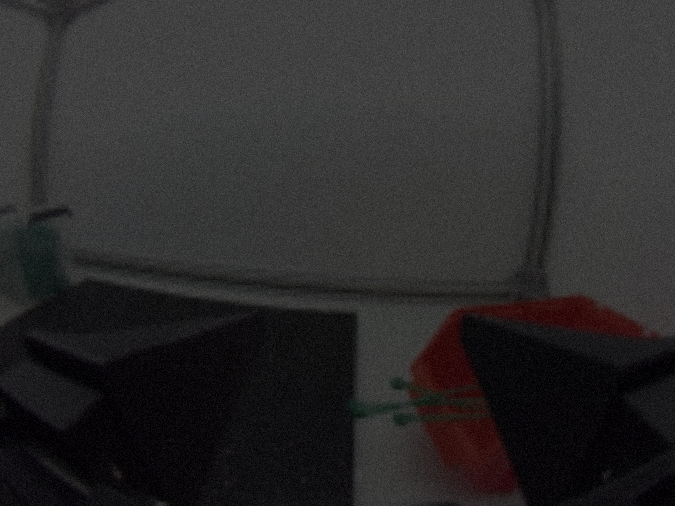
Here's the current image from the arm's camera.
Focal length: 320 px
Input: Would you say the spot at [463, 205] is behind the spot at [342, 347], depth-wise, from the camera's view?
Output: yes
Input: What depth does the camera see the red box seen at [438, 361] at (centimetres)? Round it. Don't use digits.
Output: twenty-nine centimetres
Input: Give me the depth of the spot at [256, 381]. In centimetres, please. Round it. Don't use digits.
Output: thirty-four centimetres
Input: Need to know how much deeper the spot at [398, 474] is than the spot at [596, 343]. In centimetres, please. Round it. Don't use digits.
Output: eighteen centimetres
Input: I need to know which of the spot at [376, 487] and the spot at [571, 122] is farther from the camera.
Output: the spot at [571, 122]
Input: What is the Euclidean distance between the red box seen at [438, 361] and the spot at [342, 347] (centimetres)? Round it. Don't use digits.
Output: sixteen centimetres
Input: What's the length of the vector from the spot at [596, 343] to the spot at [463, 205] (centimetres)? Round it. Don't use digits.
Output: sixty centimetres
